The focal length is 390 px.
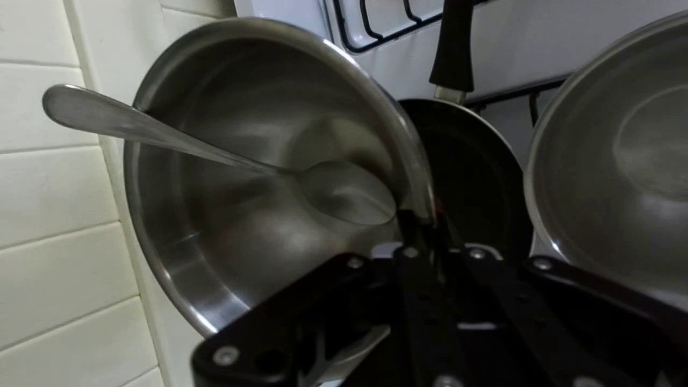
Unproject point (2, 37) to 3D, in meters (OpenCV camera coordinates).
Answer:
(-0.301, -0.138, 0.345)

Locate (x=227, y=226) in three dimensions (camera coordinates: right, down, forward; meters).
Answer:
(-0.078, 0.021, 0.257)

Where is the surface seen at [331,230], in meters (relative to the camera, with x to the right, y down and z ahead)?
(-0.010, 0.023, 0.255)

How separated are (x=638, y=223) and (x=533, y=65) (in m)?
0.188

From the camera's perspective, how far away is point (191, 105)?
0.680 ft

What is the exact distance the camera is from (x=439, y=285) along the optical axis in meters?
0.104

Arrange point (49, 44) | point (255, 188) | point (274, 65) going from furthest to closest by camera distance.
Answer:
point (49, 44)
point (255, 188)
point (274, 65)

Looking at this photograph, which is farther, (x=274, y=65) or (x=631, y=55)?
(x=631, y=55)

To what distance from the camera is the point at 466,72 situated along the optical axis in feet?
1.278

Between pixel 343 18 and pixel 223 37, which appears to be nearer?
pixel 223 37

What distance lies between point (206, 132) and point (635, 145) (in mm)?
351

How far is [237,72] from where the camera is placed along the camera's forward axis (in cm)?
19.5

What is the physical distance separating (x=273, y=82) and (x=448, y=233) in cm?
11.9

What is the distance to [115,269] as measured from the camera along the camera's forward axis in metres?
0.411

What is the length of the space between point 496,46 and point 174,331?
48.8cm

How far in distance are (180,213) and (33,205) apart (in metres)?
0.217

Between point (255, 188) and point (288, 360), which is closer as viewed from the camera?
point (288, 360)

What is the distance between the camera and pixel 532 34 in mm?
415

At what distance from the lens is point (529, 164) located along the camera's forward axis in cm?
31.6

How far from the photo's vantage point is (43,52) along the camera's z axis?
1.212ft

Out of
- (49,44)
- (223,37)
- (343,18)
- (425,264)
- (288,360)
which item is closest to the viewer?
(288,360)

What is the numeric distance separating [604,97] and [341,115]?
0.230 meters

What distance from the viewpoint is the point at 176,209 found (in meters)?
0.239
